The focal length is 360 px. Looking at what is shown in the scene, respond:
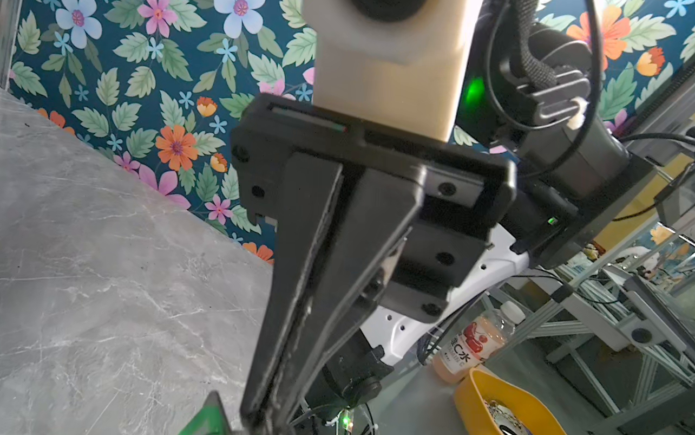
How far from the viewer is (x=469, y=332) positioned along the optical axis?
30.37 inches

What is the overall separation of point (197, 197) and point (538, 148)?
0.64m

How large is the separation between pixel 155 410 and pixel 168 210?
14.09 inches

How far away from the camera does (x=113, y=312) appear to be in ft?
1.34

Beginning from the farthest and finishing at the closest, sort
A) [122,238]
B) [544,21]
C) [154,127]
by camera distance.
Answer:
1. [154,127]
2. [544,21]
3. [122,238]

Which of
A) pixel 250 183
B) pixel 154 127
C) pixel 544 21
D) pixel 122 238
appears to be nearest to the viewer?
pixel 250 183

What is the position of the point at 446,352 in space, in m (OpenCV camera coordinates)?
(0.194, 0.262, 0.787)

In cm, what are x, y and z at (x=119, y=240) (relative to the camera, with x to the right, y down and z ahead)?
(-34.8, 3.3, 49.7)

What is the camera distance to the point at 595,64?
24.0 centimetres

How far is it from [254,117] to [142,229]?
1.693ft

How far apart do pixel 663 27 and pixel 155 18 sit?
782 mm

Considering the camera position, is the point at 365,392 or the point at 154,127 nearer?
the point at 365,392

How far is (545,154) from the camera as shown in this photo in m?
0.27

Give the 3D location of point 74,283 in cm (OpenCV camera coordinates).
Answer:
(-34.5, 7.8, 39.9)

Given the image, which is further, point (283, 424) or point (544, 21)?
point (544, 21)

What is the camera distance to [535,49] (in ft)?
0.78

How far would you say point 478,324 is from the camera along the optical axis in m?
0.76

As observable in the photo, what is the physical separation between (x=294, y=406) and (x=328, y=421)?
1.430 feet

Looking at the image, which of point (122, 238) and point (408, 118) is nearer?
point (408, 118)

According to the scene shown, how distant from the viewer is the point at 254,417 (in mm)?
92

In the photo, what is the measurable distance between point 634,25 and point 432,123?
66.5 cm

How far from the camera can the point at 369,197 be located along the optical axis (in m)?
0.12

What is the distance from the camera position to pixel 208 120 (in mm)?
671
